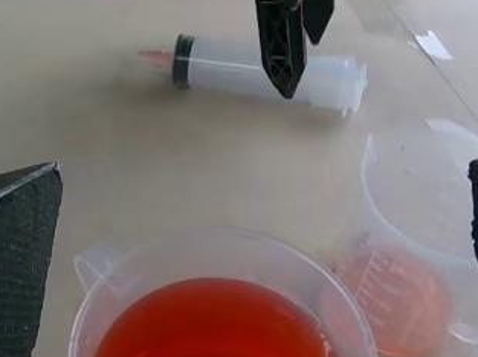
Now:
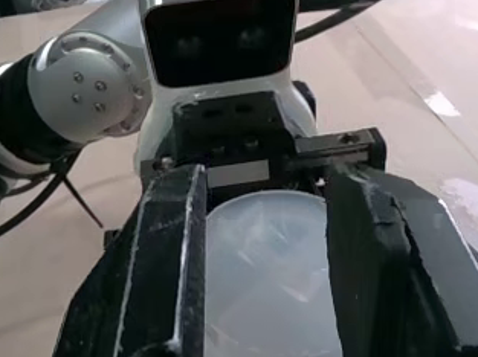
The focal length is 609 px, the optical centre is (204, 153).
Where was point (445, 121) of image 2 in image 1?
[436, 63]
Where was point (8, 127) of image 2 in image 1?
moved
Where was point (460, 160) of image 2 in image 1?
[448, 102]
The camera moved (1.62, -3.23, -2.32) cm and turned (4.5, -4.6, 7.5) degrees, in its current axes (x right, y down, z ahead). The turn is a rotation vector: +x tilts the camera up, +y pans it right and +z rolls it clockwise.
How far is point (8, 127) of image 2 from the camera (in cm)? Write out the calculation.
In image 1: it moved, so can't triangulate
Depth by eye ≈ 31.5 cm
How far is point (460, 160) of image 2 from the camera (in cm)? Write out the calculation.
In image 1: (448, 102)
Lens distortion: small
Corrected for the turn = (448, 102) rotated by (-4.5, 4.6, -7.5) degrees = (499, 113)
Shift in y = 113 - 160 = -47 px
Pixels from centre = 113 - 153 = -40 px
Depth = (focal length × move down - pixels from centre × move ahead) / shift = (609 × (-3.23) - (-40) × (-2.32)) / (-47) = (-1967.07 - 92.8) / (-47) = -2059.87 / (-47) = 43.8 cm
